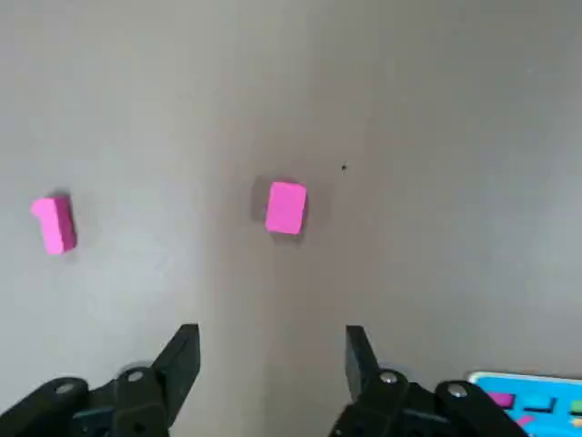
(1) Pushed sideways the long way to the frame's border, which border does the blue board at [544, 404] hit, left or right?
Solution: left
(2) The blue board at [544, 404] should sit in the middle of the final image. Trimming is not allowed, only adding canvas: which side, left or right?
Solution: right
